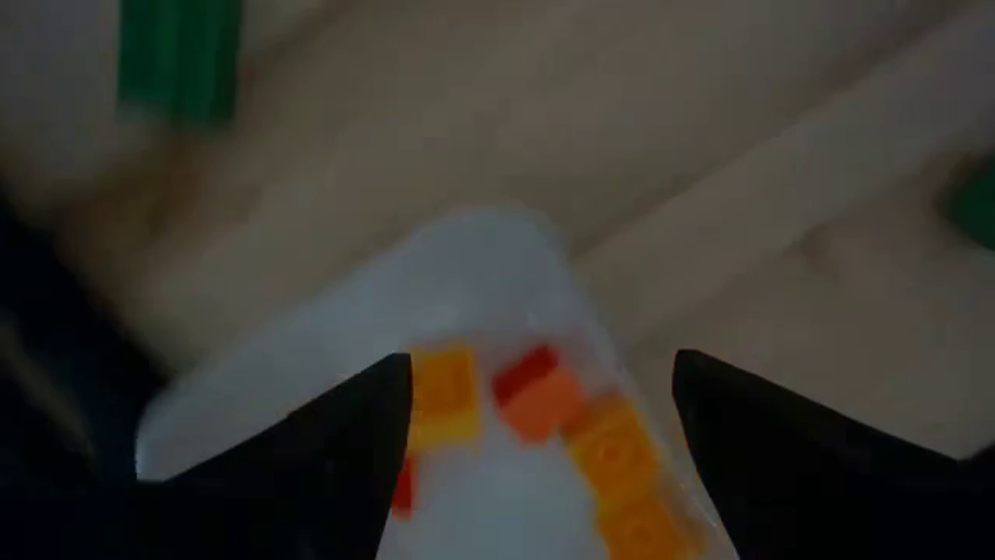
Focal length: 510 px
- end effector to the small orange block at (613,451) axial (inches): 2.5
- the small orange block at (613,451) offset left or right of the gripper (inches; count right as positive): 1.3
- fingers-to-small orange block at (613,451) vertical offset, tool frame (inches; positive means up): -2.8
